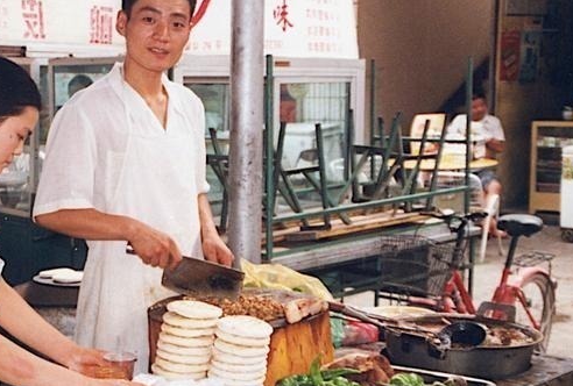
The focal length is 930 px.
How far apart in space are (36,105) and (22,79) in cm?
7

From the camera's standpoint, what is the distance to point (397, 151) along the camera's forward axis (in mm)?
6504

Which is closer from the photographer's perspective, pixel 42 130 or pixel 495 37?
pixel 42 130

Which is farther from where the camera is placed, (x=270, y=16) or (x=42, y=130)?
(x=42, y=130)

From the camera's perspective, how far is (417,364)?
3175mm

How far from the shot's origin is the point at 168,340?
8.51 ft

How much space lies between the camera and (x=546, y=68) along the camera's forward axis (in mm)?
13795

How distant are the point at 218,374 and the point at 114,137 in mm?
941

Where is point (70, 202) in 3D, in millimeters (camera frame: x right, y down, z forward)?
(-684, 31, 2936)

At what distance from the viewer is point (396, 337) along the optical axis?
3.22 metres

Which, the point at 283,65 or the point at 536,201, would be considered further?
the point at 536,201

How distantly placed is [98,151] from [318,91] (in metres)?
3.64

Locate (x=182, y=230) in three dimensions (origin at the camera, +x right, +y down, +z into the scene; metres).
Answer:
(-0.36, 0.13, 3.24)

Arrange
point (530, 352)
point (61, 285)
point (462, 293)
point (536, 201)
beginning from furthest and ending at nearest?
point (536, 201), point (462, 293), point (61, 285), point (530, 352)

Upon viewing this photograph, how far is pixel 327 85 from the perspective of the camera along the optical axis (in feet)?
21.5

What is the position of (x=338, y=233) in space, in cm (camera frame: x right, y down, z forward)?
(31, 24, 552)

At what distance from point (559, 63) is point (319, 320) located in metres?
12.2

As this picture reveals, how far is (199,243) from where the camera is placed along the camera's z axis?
3328 millimetres

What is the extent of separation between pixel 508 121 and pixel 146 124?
34.8ft

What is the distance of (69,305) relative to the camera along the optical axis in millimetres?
4365

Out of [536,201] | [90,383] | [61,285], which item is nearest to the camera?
[90,383]

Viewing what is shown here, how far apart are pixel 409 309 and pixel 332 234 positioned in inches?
59.3

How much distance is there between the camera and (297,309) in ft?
9.05
